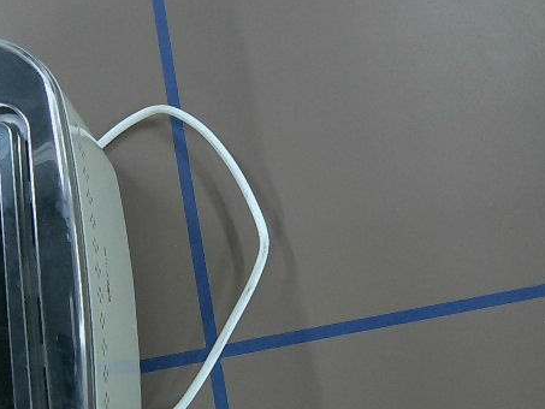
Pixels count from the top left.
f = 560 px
[request] camera to the point at (294, 279) distance pls
[reply] approximately 0.450 m
[request] Estimate how far from the lens the point at (507, 380) is.
[reply] approximately 0.447 m
[request] What is the distance between the camera and the point at (332, 66)?
[reply] approximately 0.492 m
[request] Checking: how far is the point at (167, 256) from the point at (332, 66)?
[reply] approximately 0.217 m
[request] How far do you reckon the point at (291, 343) is from the point at (351, 368)?
[reply] approximately 0.051 m
[request] Camera-to-point at (452, 256) range?
[reply] approximately 0.465 m
[request] Guess how far the point at (351, 368) is from the lens.
[reply] approximately 0.440 m
[request] Tell me how far it is between the point at (452, 256) and the point at (294, 279).
[reply] approximately 0.134 m
